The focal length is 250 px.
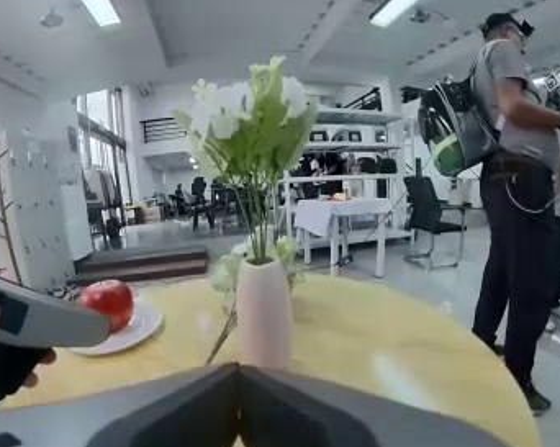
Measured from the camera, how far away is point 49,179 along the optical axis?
2.16 metres

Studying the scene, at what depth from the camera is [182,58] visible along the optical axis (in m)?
2.91

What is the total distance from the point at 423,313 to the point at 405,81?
4.66m

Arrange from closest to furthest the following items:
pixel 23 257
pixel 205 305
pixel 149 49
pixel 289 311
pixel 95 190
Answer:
pixel 289 311
pixel 205 305
pixel 23 257
pixel 149 49
pixel 95 190

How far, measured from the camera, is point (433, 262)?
8.655ft

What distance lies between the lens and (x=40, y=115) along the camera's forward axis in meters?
2.32

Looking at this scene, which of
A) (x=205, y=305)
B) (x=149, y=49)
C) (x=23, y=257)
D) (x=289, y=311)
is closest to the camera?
(x=289, y=311)

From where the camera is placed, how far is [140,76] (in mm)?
2756

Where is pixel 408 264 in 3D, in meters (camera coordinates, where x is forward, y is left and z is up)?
(2.641, -1.446, -0.434)

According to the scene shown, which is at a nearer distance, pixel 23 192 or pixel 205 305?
pixel 205 305

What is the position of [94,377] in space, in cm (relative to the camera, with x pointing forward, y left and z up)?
(20.9, 21.5, -18.0)

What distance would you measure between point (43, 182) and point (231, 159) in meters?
3.17

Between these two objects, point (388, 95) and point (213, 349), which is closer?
point (213, 349)

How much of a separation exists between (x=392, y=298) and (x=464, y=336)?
14.0 cm

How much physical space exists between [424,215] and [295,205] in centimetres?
146.2

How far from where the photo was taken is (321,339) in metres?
0.31

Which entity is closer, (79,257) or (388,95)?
(79,257)

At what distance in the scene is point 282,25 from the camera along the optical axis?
260.9 cm

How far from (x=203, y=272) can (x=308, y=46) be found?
10.631 feet

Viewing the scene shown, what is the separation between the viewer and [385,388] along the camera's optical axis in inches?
8.60

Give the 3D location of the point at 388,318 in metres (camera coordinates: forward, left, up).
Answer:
(0.355, -0.171, -0.142)

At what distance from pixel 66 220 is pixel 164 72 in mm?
2350

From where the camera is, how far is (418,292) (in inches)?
78.80
